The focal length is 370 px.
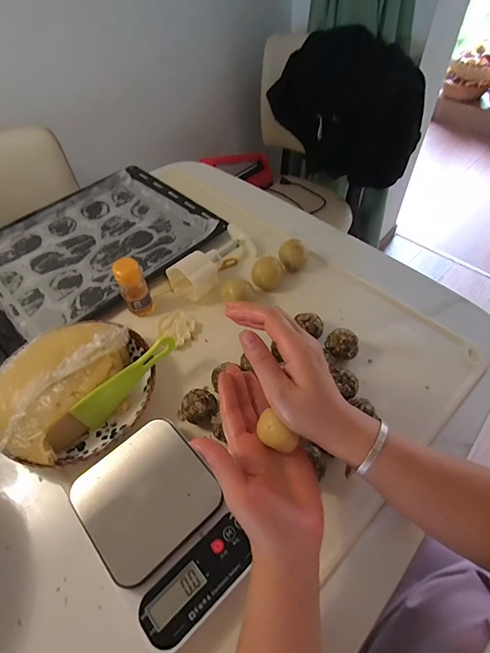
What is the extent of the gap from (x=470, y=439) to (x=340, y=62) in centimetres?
101.4

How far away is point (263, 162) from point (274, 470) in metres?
1.069

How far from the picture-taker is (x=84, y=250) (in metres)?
0.640

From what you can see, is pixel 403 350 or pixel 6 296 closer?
pixel 403 350

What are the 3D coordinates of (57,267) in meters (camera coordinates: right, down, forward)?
(-0.313, -0.099, 0.619)

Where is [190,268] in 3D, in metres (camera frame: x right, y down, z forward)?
(-0.078, -0.083, 0.524)

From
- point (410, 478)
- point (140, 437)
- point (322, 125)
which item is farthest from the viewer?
point (322, 125)

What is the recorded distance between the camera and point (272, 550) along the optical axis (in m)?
0.268

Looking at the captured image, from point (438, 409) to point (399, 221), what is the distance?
1.355 meters

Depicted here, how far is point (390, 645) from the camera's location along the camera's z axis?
1.292 ft

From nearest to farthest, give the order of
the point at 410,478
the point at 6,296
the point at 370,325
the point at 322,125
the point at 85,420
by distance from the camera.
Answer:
the point at 410,478
the point at 85,420
the point at 370,325
the point at 6,296
the point at 322,125

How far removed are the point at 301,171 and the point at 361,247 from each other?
78.0 centimetres

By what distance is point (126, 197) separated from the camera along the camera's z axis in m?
0.728

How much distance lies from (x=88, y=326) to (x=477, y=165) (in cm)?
181.7

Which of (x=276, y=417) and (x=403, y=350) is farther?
(x=403, y=350)

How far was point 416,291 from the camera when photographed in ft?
1.897

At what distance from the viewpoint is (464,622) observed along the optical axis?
0.380 m

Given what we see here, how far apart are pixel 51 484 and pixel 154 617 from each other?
0.181m

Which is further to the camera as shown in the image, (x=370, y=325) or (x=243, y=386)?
(x=370, y=325)

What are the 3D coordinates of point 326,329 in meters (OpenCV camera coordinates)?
(0.116, 0.004, 0.524)

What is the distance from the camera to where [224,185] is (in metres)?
0.739

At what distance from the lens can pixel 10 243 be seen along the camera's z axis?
65.0 centimetres

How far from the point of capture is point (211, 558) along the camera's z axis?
1.131 feet
